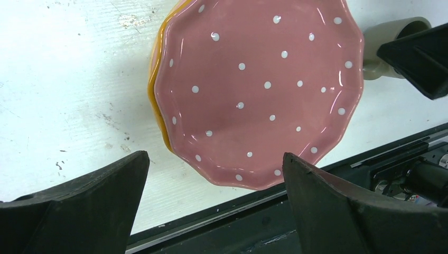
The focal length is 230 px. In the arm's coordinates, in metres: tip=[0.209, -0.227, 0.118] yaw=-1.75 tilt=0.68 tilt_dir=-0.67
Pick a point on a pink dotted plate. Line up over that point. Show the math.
Pink dotted plate: pixel (259, 84)
Going straight down, the gripper lands at: (192, 129)
Error right in the picture ~ 0.063 m
Error up in the picture ~ 0.038 m
Picture right, in the arm's axes = (cos(yaw), sin(yaw)) = (cos(-1.75), sin(-1.75)) = (-0.178, -0.984)
Picture up, in the arm's axes = (-sin(yaw), cos(yaw)) = (0.984, -0.178)
Move = error right * picture right + error up * picture up = 0.063 * (-0.178, -0.984) + 0.038 * (0.984, -0.178) = (0.026, -0.069) m
Target = tip + move = (0.209, -0.227) + (0.026, -0.069) = (0.235, -0.296) m
Distance to move = sqrt(0.026**2 + (-0.069)**2) = 0.074 m
Lined up already (within 0.02 m)? 0.074 >= 0.02, so no
